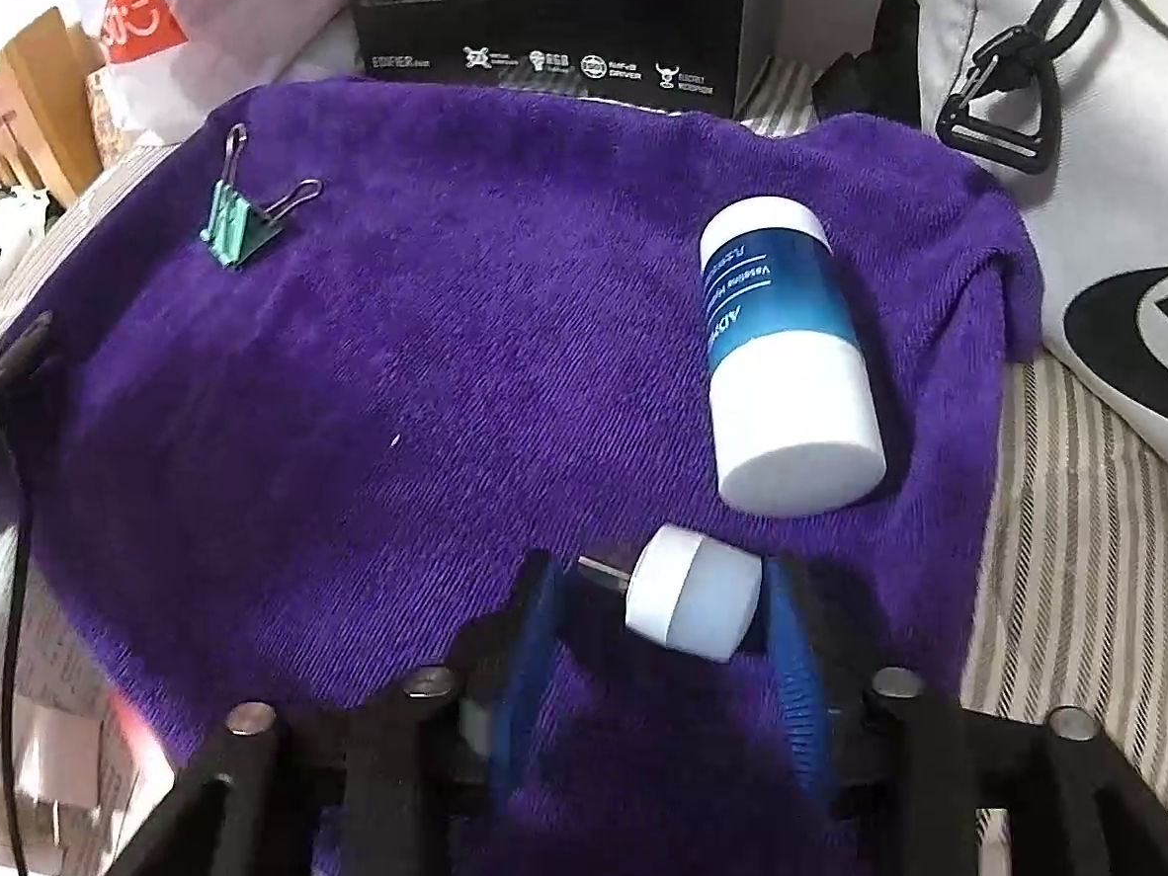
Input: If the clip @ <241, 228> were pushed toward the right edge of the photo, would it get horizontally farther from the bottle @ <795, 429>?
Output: no
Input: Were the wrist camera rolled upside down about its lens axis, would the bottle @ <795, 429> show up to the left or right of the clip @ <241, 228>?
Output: left
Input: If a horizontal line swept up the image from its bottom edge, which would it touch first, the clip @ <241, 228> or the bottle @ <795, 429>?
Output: the bottle
